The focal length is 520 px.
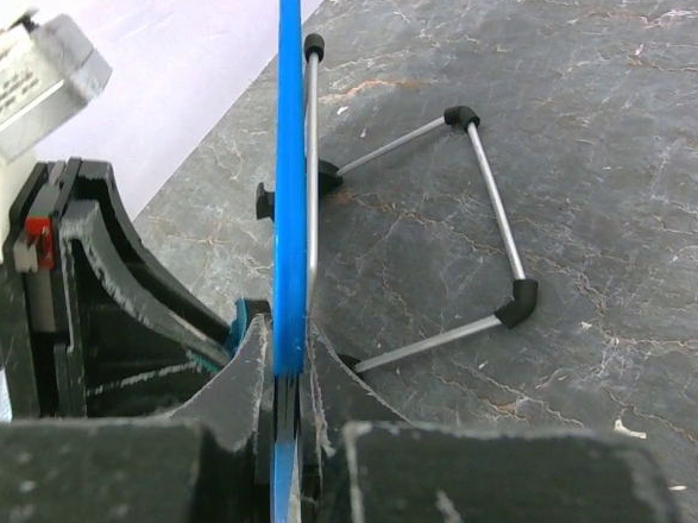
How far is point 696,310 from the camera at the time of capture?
211 millimetres

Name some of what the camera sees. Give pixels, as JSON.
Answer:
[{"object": "wire stand", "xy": [500, 208]}]

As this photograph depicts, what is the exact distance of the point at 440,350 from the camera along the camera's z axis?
0.875 feet

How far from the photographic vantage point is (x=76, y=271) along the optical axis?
0.562ft

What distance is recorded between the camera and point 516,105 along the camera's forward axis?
1.041 ft

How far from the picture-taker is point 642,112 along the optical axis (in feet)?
0.87

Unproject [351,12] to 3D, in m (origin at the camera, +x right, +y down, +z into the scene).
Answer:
(0.001, -0.240, 0.501)

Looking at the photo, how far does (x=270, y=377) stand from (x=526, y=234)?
0.21 meters

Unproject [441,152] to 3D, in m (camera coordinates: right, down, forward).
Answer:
(0.058, -0.069, 0.335)

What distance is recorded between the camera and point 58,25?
0.483 feet

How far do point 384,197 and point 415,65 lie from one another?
12.0 cm

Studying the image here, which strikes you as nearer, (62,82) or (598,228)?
(62,82)

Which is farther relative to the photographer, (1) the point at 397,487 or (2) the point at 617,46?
(2) the point at 617,46

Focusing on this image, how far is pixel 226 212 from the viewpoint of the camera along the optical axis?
1.524ft

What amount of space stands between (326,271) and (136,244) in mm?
148

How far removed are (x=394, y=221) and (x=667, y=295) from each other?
0.15m

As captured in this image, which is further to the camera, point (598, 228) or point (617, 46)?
point (617, 46)

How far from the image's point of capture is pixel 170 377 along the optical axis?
218 millimetres
